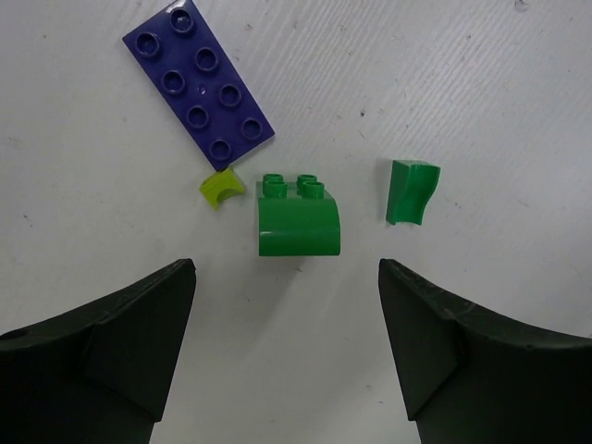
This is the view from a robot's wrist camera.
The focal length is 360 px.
* **the dark green brick near [298, 220] range from camera:** 5.5 in
* **greater camera distance (the spot at [437, 134], the purple plate near [198, 83]):** the spot at [437, 134]
* **the spot at [184, 32] camera distance:** 5.5 in
* **the spot at [474, 152] depth:** 7.3 in
* **the spot at [341, 57] or the spot at [415, 281] farther away:** the spot at [341, 57]
* **sensor-to-spot at [40, 355] distance:** 2.5 in
* **the spot at [12, 258] distance to camera:** 6.6 in
* **est. distance the spot at [474, 152] to the dark green brick near [298, 220]:** 4.2 in
